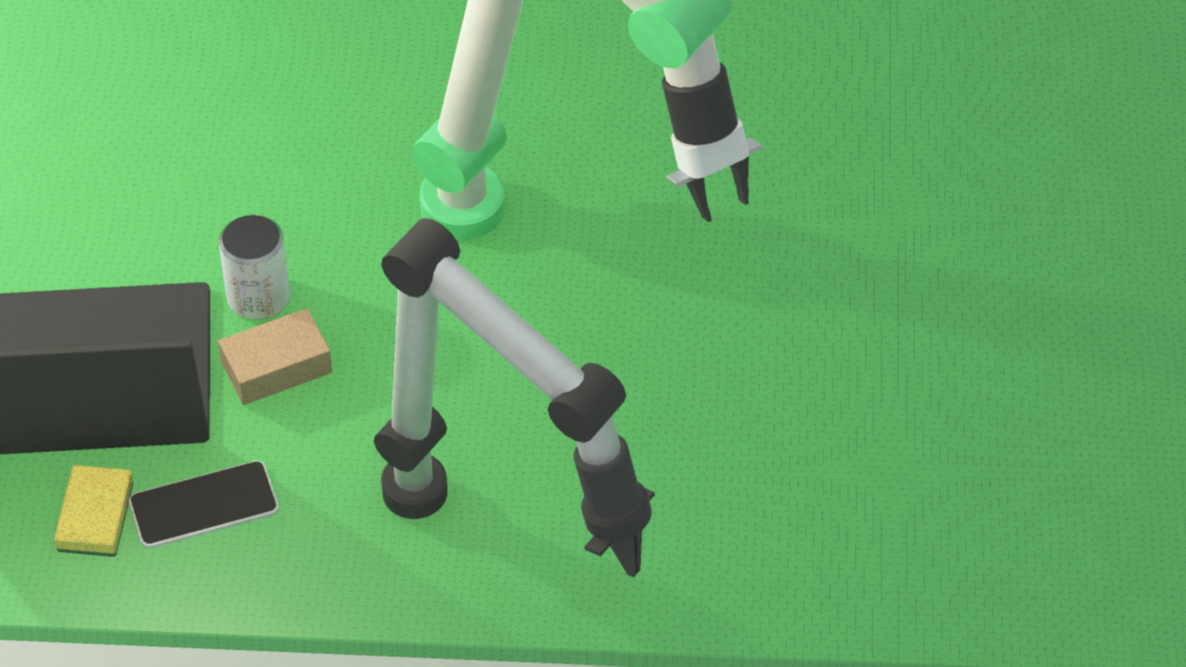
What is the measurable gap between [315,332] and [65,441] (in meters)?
0.309

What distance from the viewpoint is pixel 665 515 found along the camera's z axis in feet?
12.493

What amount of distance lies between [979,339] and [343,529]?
771mm

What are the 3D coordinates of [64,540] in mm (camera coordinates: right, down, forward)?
(-581, 228, 3762)

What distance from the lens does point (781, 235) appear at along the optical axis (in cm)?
405.6

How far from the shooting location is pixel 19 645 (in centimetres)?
476.8

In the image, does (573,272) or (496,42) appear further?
(573,272)

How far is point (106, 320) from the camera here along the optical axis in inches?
156.21

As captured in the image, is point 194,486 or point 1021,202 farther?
point 1021,202

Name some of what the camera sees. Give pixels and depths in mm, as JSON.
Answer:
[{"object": "phone", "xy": [203, 504], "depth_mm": 3811}, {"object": "laptop", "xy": [105, 377], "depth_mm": 3732}]

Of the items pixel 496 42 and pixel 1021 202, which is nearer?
pixel 496 42

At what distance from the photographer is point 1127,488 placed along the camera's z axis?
3.827 metres

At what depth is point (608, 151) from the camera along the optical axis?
413.9 cm

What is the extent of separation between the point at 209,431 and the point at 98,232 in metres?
0.334

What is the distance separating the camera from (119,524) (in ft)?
12.397

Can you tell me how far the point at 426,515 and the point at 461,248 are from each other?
0.390 m

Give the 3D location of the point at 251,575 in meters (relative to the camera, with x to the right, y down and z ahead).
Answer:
(-0.375, 0.266, 3.761)

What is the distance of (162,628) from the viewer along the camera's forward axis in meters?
3.719
